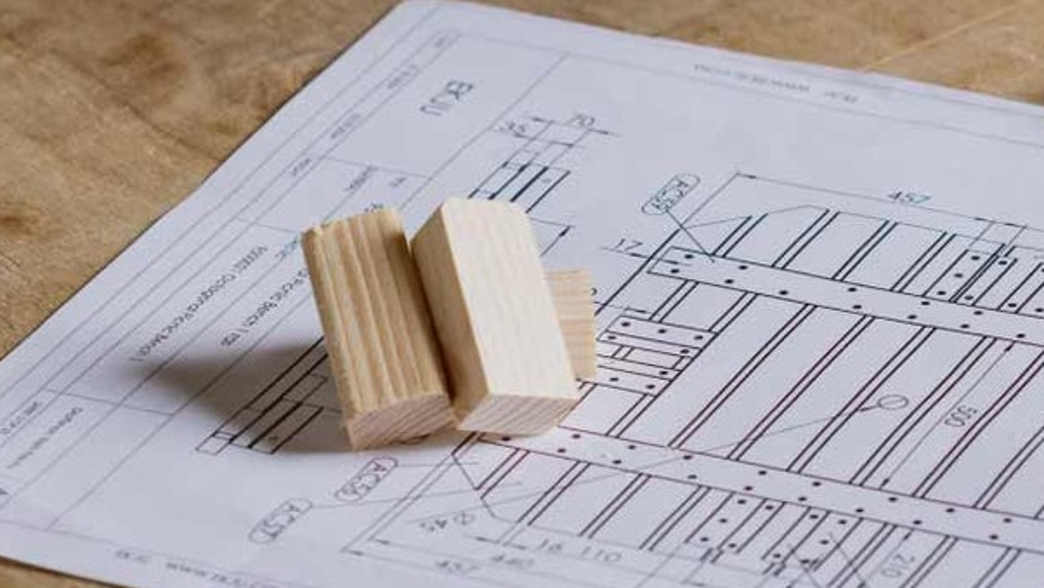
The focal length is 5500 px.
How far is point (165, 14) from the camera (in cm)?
105.2
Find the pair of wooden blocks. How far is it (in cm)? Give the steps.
Location: (448, 325)
Opposite edges: (309, 283), (595, 366)
Apparent size = √((595 - 309)² + (366 - 283)²) = 298 px
True size ≈ 5.0 cm
Depth = focal length × true size / apparent size = 5500 × 5.0 / 298 = 92.3 cm
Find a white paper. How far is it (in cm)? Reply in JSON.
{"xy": [911, 436], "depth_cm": 92.8}
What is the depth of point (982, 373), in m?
0.943
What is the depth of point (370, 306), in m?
0.933
